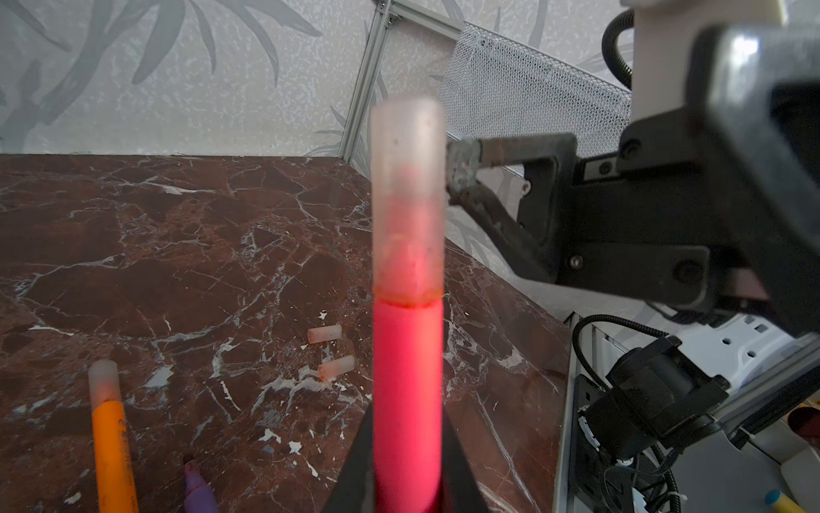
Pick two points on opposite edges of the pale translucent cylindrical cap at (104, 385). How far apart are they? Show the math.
Real span ≈ 3.2 cm
Opposite edges: (101, 359), (106, 401)
Span in pixels = √((106 − 101)² + (401 − 359)²) = 42 px
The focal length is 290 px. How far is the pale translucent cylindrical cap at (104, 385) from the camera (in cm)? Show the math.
Distance from the camera = focal length × real span ÷ span in pixels = 290 × 3.2 ÷ 42 = 22.1 cm
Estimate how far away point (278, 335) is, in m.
0.312
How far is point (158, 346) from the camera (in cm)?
25.6
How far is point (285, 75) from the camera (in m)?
0.615
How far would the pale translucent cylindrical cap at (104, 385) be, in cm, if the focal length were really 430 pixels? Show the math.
Distance from the camera = focal length × real span ÷ span in pixels = 430 × 3.2 ÷ 42 = 32.8 cm
